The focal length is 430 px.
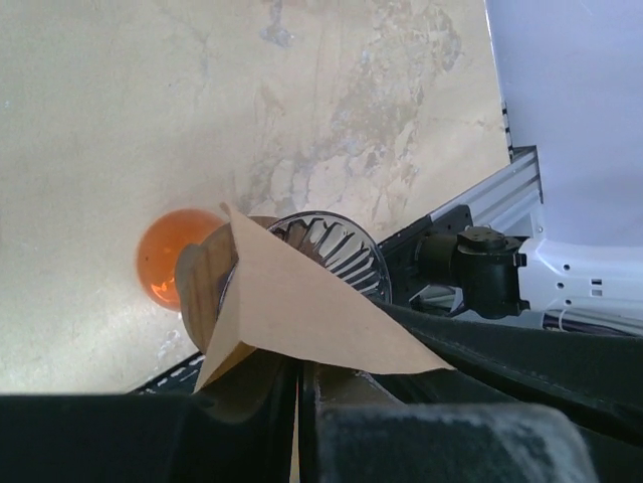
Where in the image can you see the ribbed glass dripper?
(350,253)

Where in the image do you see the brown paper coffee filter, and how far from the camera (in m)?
[309, 303], 0.103 m

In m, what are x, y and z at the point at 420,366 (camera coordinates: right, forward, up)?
(0.023, 0.101, -0.030)

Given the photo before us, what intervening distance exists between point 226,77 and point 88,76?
11.2 cm

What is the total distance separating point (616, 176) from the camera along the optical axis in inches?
24.12

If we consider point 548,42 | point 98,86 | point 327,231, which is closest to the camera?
point 327,231

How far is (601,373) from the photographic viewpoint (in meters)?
0.100

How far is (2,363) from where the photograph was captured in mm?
313

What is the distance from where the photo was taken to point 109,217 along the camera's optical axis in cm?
34.6

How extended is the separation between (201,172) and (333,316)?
0.314 metres

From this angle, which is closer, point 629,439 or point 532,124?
point 629,439

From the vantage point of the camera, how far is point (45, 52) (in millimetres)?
312

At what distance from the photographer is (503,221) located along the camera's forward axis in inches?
25.82

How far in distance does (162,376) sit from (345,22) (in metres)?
0.397

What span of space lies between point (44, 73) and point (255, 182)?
0.183 m

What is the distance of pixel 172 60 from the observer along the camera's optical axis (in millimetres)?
363

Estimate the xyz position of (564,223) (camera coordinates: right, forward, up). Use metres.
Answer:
(0.403, 0.705, 0.029)

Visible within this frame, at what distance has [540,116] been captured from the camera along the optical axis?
2.164 ft

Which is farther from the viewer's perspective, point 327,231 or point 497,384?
point 327,231
